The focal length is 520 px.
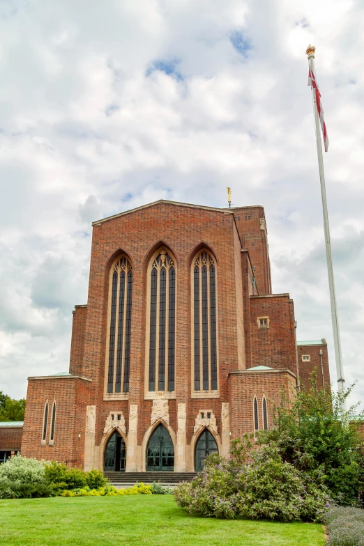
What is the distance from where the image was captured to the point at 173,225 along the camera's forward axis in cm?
3097

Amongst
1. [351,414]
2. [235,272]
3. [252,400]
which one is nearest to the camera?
[351,414]

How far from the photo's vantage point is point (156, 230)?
31.1 m

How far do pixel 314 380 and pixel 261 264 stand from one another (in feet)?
123

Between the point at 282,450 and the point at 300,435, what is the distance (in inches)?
25.8

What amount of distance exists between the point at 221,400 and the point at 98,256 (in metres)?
11.4

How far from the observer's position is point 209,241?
30.2 metres

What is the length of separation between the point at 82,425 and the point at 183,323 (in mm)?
7690

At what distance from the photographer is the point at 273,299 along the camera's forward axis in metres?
32.5

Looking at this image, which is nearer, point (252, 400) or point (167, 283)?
point (252, 400)

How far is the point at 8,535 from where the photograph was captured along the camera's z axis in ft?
33.0

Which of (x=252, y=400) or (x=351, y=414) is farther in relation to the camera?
(x=252, y=400)

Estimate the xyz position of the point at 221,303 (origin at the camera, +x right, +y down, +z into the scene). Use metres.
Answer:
(2.20, 1.74, 29.09)

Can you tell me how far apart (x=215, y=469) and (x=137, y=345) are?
51.0ft

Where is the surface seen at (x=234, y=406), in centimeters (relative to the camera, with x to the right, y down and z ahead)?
(259, 656, 2555)

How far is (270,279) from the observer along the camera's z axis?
56.4m

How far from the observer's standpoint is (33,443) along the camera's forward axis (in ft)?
85.8

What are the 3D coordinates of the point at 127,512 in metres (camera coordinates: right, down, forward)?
(-1.39, 6.18, 13.39)

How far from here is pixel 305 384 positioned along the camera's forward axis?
4553 cm

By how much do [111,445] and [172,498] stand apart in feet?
39.5

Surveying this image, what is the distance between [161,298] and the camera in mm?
30359

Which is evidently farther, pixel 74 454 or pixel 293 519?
pixel 74 454

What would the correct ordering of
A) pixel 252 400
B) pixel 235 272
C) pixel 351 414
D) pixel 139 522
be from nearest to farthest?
pixel 139 522 < pixel 351 414 < pixel 252 400 < pixel 235 272
